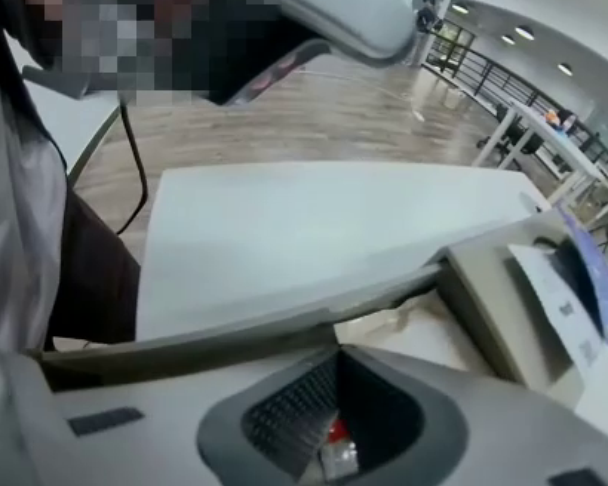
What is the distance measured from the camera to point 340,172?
0.225 meters

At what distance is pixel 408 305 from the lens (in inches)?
4.86

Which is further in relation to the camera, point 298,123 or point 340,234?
point 298,123

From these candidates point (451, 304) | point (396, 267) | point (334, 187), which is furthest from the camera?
point (334, 187)

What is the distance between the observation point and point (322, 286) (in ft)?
0.512

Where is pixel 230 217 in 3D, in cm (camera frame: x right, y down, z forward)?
(-5.9, -2.0, 17.8)

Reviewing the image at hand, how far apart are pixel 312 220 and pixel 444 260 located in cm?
11.0

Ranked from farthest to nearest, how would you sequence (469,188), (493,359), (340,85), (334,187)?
(340,85)
(469,188)
(334,187)
(493,359)

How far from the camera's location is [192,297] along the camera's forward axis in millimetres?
141

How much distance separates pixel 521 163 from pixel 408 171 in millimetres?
3298

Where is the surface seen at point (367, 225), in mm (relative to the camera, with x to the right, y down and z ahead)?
(55, -15, 190)

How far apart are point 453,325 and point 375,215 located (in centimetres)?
11.7

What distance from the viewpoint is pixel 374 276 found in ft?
0.539

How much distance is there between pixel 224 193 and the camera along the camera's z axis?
0.191m

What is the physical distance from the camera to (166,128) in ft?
4.881

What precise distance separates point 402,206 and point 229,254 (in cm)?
16.6

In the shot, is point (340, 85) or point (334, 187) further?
point (340, 85)

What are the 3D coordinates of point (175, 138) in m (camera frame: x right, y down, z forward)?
(-0.920, -0.715, 1.423)

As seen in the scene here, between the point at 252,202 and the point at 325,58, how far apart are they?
4147mm

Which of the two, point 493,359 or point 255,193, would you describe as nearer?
point 493,359

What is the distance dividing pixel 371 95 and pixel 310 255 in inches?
114.64

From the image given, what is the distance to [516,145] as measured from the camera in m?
1.465

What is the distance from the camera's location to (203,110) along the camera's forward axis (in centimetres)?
166.6
